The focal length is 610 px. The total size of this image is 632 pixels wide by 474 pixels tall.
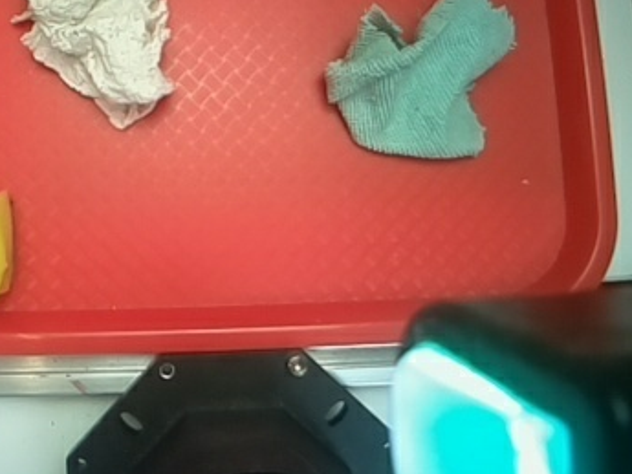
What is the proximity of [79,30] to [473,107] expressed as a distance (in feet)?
0.67

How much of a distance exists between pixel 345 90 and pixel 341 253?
82mm

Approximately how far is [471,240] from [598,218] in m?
0.06

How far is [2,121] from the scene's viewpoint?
281 millimetres

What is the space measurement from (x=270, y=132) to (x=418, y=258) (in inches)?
3.89

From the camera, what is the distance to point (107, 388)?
29.8 centimetres

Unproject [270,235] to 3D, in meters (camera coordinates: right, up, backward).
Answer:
(-0.022, 0.001, -0.309)

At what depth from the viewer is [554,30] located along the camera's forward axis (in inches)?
13.35

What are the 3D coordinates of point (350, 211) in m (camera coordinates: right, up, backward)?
(0.018, 0.013, -0.318)

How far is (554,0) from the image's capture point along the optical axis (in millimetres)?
336

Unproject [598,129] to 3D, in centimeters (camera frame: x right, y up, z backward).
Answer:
(14.2, 5.5, -32.9)

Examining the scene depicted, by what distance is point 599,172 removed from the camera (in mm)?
329

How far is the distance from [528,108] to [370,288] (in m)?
0.13

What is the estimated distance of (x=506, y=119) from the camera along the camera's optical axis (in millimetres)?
336

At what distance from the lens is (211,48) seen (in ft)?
0.99

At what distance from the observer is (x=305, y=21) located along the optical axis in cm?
31.1

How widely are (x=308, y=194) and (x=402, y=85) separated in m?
0.07

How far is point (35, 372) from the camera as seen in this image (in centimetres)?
29.0
